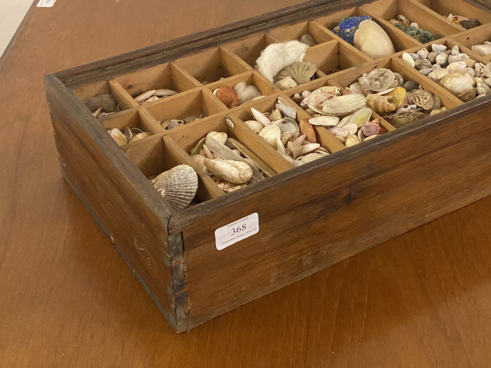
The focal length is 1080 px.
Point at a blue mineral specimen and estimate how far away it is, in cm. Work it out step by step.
Pixel: (348, 27)
Edges: (338, 36), (364, 15)
Size in the image = √((364 - 338)² + (36 - 15)²) = 33 px
Actual size ≈ 4.1 cm
Depth = focal length × actual size / size in the image = 1080 × 4.1 / 33 = 134.2 cm
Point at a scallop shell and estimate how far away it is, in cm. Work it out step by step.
Pixel: (177, 186)
Edges: (166, 201), (191, 167)
Size in the image = √((191 - 166)² + (201 - 167)²) = 42 px
Actual size ≈ 4.1 cm
Depth = focal length × actual size / size in the image = 1080 × 4.1 / 42 = 105.4 cm
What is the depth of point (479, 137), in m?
1.137
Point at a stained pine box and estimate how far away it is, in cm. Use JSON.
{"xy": [325, 184], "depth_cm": 104.0}
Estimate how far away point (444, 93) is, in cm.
117.3
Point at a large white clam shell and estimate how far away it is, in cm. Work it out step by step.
Pixel: (373, 40)
Edges: (358, 27), (390, 54)
Size in the image = √((390 - 358)² + (54 - 27)²) = 42 px
Actual size ≈ 4.9 cm
Depth = focal length × actual size / size in the image = 1080 × 4.9 / 42 = 126.0 cm
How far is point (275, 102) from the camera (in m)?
1.175
